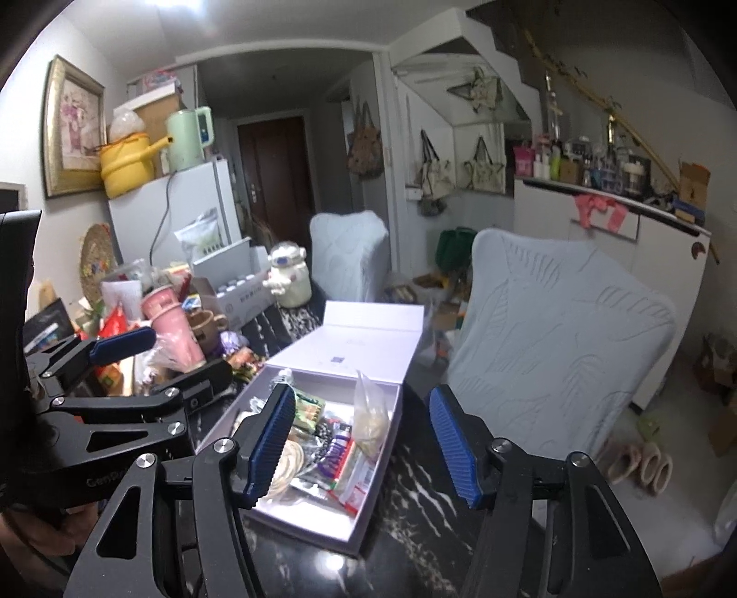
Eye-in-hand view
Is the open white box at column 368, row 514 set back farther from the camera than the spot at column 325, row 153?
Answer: No
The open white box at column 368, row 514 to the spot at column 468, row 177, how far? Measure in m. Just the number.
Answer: 2.408
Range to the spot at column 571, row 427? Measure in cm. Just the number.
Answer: 36.4
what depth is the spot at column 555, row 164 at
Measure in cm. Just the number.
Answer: 108.9
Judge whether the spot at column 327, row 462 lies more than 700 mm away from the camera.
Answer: No
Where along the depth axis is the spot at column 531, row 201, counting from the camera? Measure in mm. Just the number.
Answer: 1283
